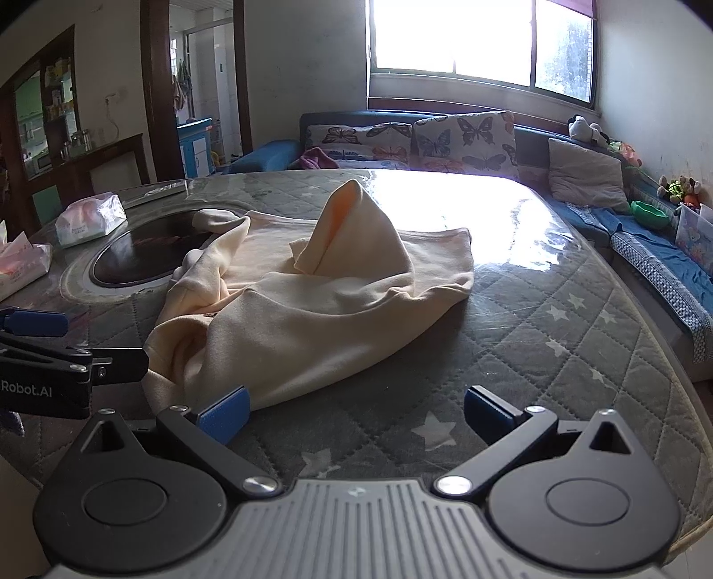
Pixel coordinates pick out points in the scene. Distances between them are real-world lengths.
- Say how far the point at [350, 199] is from the point at [215, 155]. Reply in plain English.
- approx 4.09 meters
- From the point at [527, 166], how far is the point at [337, 158]? Reply in plain English.
- Somewhere around 1.16 meters.
- Would you say the point at [215, 155] is behind the point at [527, 166], depth-wise, from the camera's view?
- yes
- Quick one: the point at [350, 199] or the point at [337, 158], which is farther out from the camera? Reply in plain English.
- The point at [337, 158] is the more distant one.
